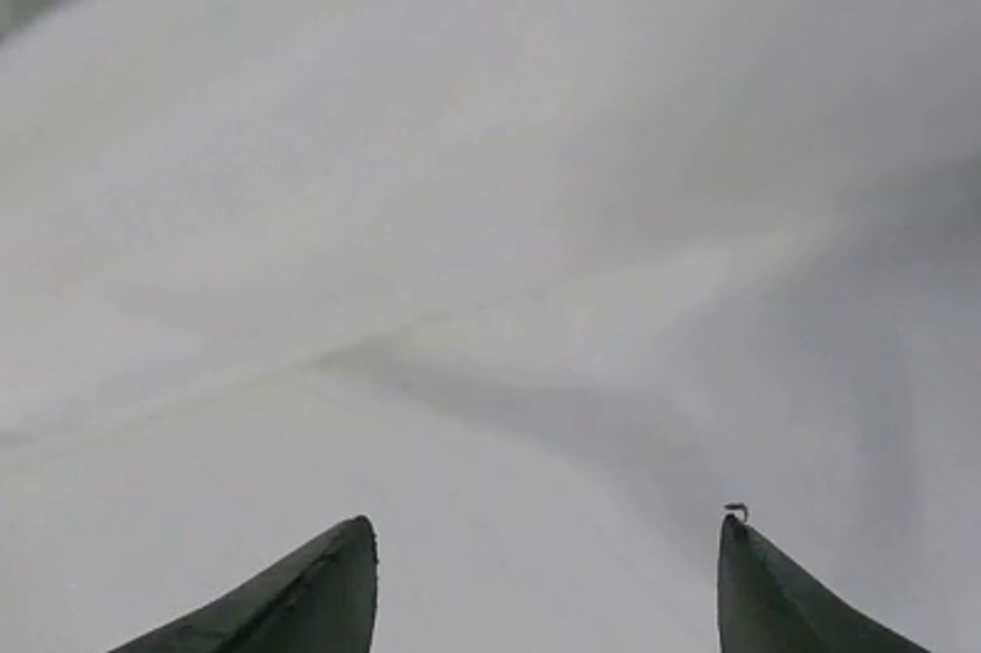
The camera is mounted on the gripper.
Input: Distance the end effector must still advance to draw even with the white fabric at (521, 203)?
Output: 0.091 m
